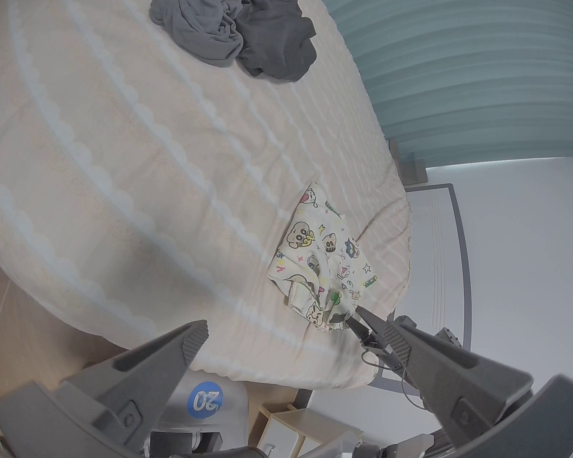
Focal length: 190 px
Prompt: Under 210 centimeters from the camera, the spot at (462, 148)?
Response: Yep.

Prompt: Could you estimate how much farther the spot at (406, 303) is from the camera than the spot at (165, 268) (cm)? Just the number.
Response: 74.5

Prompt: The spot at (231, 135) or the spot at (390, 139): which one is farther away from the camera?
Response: spot at (390, 139)

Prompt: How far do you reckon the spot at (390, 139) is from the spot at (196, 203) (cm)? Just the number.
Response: 183.2

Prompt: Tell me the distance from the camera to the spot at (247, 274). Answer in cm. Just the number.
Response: 24.6

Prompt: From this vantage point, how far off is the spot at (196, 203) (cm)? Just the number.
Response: 19.9

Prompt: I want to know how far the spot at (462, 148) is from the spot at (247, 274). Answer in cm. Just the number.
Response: 197.9

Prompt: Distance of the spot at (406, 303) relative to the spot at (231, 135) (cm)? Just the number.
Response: 114.8

